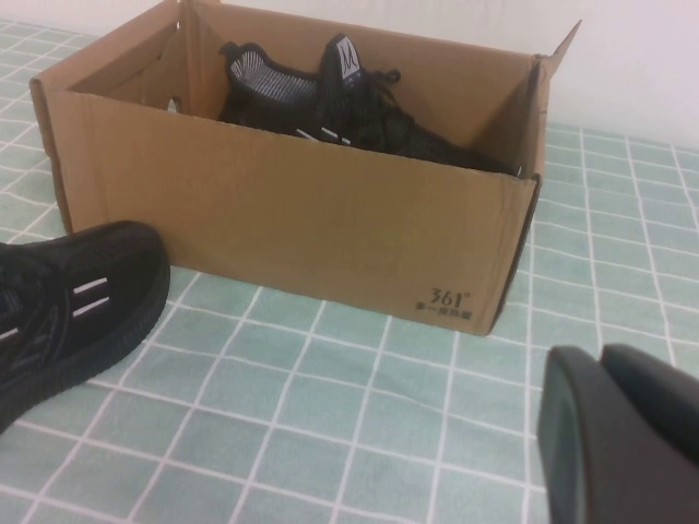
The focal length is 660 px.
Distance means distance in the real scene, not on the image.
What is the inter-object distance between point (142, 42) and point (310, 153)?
0.207m

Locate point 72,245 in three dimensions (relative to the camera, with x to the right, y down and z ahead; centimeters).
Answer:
(-16.3, -1.8, 39.6)

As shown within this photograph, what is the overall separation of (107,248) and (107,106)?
0.277 ft

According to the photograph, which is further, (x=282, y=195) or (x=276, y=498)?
(x=282, y=195)

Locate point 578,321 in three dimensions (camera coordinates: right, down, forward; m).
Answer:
(0.157, 0.031, 0.452)

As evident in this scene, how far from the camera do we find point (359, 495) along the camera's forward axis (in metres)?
0.331

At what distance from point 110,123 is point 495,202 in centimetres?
23.1

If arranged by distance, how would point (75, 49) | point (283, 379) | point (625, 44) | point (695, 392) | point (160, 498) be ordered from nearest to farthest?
point (695, 392), point (160, 498), point (283, 379), point (625, 44), point (75, 49)

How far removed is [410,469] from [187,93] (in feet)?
1.285

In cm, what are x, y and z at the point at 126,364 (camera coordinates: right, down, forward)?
(-13.1, 5.2, 39.3)

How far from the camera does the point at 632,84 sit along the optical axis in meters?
0.667

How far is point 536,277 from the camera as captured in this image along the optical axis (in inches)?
19.29

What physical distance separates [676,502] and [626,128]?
705mm

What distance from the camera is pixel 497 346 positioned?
426mm

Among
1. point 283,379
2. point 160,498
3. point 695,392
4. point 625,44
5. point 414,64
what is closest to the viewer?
point 695,392

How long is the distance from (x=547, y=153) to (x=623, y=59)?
0.380 feet

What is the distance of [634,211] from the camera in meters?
0.577

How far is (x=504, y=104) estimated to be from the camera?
0.521m

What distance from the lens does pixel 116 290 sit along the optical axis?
397 millimetres

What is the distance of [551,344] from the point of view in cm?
43.2

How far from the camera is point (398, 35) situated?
519 millimetres

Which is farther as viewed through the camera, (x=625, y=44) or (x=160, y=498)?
(x=625, y=44)

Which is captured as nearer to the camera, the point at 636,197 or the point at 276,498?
the point at 276,498
